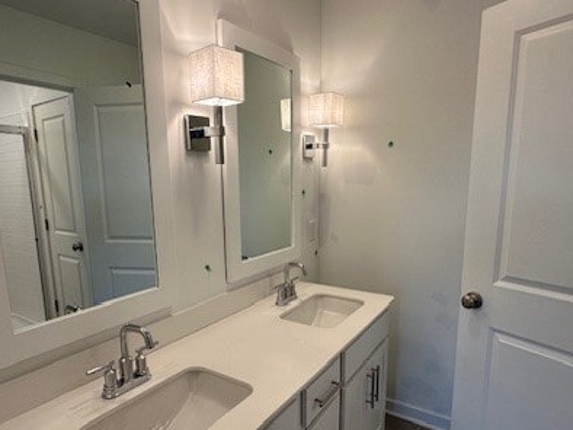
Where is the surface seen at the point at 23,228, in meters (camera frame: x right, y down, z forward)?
(-0.70, 0.04, 0.98)

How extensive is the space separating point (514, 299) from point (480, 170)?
50 cm

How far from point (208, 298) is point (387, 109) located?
140 centimetres

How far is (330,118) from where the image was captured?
2.11 meters

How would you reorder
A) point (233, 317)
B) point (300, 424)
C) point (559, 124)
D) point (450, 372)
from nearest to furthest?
point (300, 424) → point (559, 124) → point (233, 317) → point (450, 372)

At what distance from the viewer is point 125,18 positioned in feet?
3.98

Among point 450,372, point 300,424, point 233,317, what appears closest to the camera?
point 300,424

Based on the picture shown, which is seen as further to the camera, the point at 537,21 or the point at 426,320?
the point at 426,320

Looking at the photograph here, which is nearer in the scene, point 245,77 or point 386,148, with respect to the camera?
point 245,77

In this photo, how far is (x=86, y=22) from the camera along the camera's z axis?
1.13m

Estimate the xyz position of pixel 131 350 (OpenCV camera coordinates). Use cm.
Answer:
(-51, 45, 119)

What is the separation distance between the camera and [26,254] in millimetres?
971

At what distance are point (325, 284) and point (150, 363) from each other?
140 cm

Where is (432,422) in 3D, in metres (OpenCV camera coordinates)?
(0.83, 1.19, 2.11)

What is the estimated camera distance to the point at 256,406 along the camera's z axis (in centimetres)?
96

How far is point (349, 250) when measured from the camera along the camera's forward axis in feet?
7.60

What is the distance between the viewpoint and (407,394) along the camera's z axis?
2.18 m

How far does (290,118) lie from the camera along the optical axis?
2.07 metres

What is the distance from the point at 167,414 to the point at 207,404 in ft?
0.40

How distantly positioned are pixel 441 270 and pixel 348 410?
0.94 m

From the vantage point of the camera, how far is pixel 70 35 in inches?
43.5

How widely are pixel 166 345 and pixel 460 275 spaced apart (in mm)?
1498

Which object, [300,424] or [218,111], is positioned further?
[218,111]
